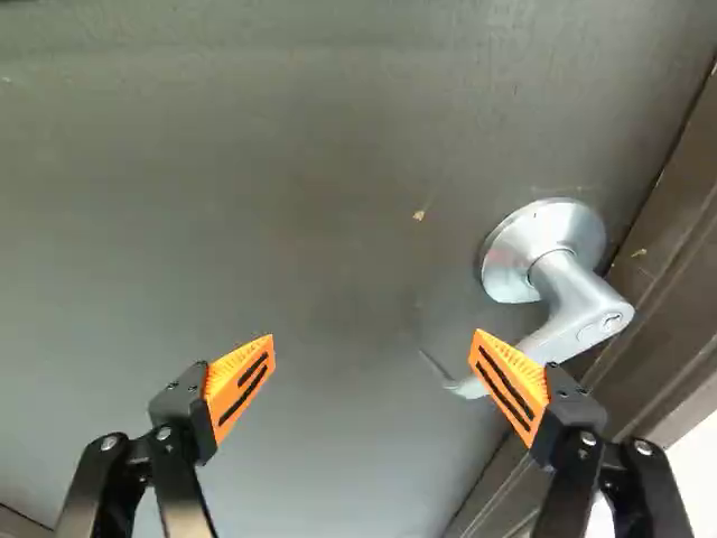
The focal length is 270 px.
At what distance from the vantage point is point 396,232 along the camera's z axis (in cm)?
19.1

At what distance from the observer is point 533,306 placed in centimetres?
23.3

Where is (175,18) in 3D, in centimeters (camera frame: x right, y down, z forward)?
(-9.4, -13.0, 12.7)

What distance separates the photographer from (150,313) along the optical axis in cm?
22.0

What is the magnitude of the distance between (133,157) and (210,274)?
0.085 meters

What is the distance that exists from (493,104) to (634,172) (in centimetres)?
11.0

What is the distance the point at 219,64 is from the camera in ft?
0.452

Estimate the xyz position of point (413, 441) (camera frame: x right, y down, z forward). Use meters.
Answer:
(0.061, 0.207, 0.345)

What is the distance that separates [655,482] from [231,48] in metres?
0.255

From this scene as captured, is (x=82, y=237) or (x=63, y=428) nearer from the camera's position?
(x=82, y=237)

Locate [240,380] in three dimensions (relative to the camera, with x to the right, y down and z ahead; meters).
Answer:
(-0.069, 0.054, 0.145)

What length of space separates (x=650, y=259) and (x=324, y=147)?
22.9 cm

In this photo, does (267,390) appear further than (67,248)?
Yes

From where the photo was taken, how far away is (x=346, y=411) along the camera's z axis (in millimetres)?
305

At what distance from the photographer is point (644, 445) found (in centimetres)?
9.9

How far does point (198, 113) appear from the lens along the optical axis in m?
0.149

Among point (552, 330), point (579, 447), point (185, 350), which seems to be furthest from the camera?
point (185, 350)

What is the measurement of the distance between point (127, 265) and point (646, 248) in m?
0.370

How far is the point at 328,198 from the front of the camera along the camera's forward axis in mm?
177

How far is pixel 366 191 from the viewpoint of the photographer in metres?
0.175

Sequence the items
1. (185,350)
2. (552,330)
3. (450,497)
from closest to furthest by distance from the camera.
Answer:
1. (552,330)
2. (185,350)
3. (450,497)

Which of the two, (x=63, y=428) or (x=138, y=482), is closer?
(x=138, y=482)

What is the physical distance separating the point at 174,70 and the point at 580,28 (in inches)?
8.41
